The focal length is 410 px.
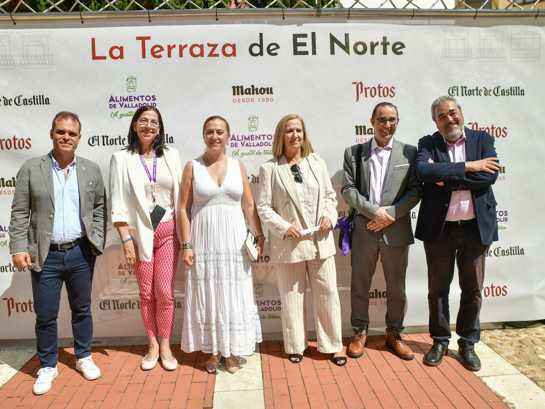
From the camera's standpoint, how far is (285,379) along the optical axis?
323 cm

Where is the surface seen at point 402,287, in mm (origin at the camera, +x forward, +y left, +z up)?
(3518, -1105, -709)

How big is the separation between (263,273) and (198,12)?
8.35 feet

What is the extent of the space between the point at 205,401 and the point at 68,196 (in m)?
1.85

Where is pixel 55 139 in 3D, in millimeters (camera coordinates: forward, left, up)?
(3131, 1672, 499)

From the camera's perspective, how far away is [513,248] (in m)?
4.16

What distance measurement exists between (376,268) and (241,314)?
59.1 inches

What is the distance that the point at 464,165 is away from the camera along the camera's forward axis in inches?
123

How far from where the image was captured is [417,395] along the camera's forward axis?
2991 mm

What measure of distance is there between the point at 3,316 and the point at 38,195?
1.70 meters

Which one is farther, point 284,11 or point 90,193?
point 284,11

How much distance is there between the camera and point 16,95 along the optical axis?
3.80 meters

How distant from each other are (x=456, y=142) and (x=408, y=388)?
1960 millimetres

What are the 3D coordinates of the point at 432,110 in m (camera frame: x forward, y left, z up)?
(3.39, -1.31, 0.77)

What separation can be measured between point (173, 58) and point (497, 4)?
10.3 feet

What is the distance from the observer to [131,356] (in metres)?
3.70

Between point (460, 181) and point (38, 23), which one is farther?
point (38, 23)

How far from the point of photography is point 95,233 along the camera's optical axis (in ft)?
10.6

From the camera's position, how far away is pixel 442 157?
130 inches

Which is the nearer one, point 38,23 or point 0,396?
point 0,396

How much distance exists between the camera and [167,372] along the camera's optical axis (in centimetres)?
337
